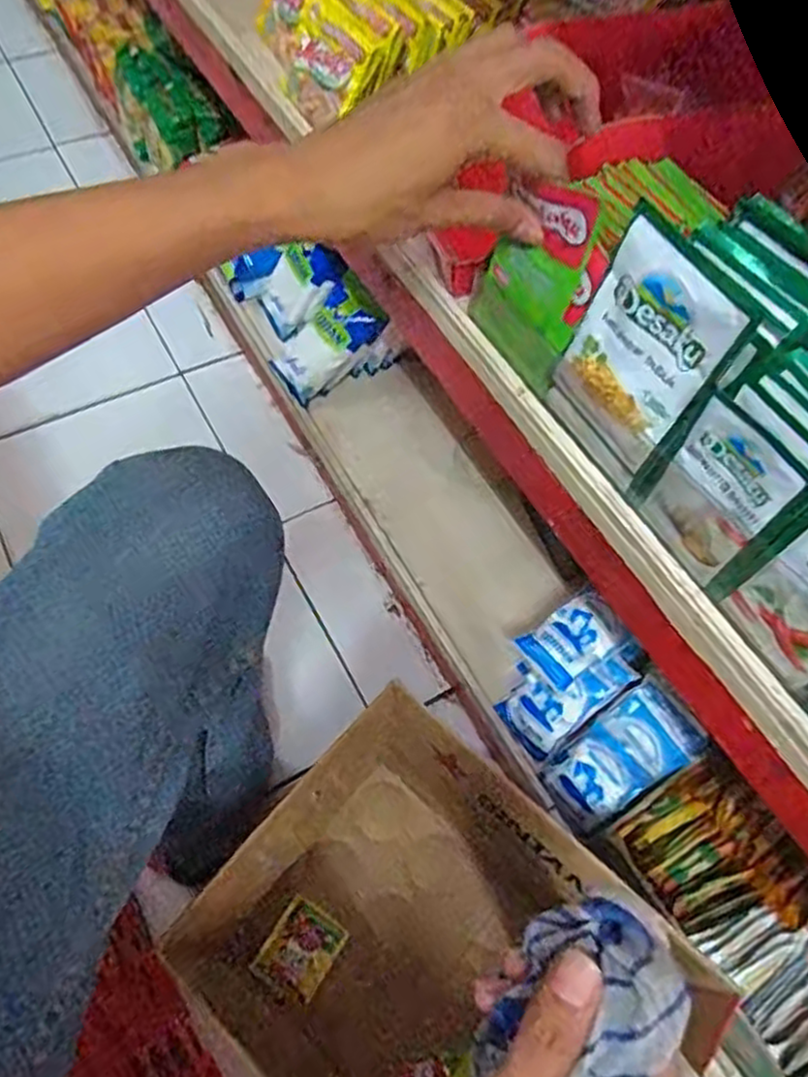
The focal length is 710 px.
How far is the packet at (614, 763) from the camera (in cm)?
70.3
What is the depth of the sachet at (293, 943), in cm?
70.8
